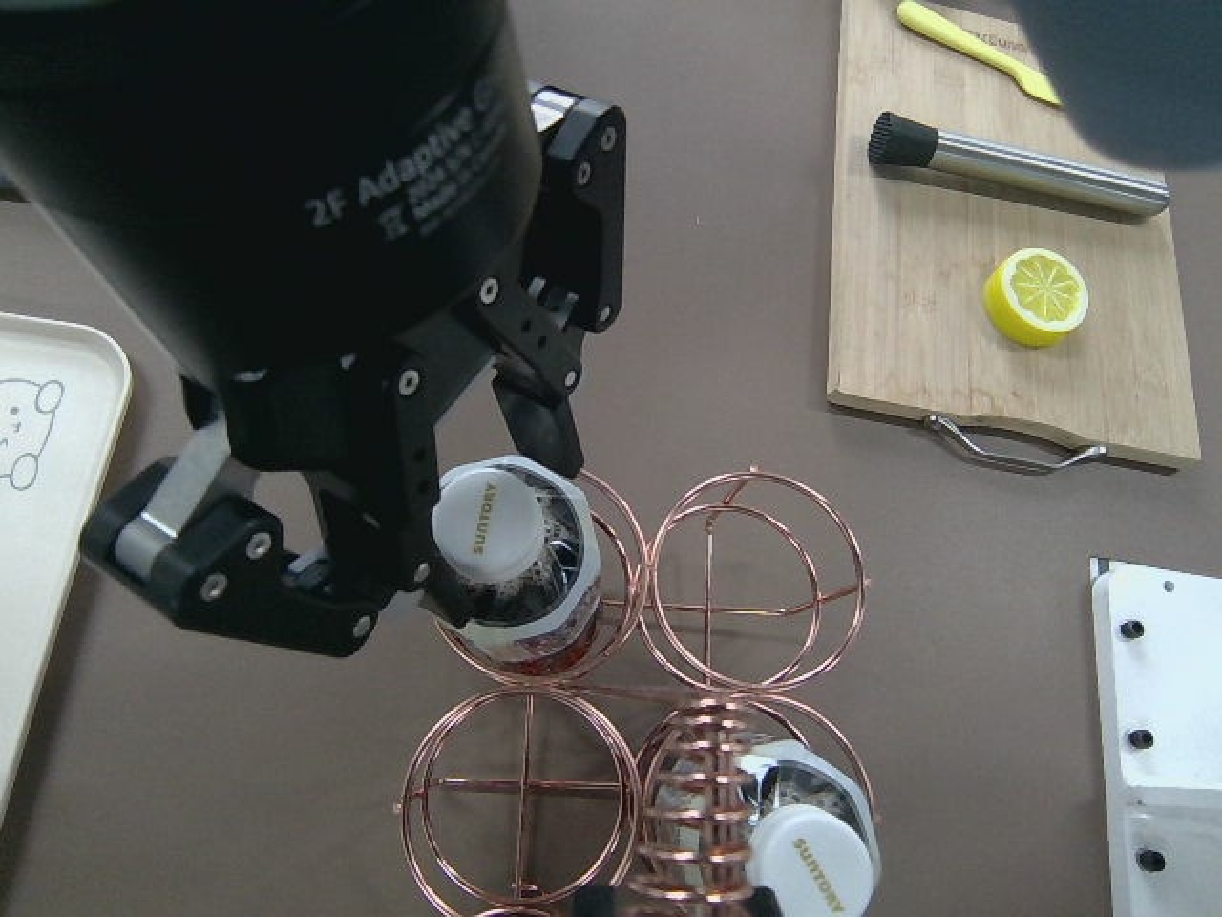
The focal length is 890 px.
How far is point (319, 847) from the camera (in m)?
0.410
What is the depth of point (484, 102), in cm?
14.3
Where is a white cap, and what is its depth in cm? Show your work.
Pixel: (489, 530)
Endpoints: (470, 471), (506, 579)
Size in the image = √((506 - 470)² + (579 - 471)²) = 114 px
Real size ≈ 3.8 cm
Distance = focal length × real size / size in the image = 890 × 3.8 / 114 = 29.7 cm
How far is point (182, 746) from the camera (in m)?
0.414
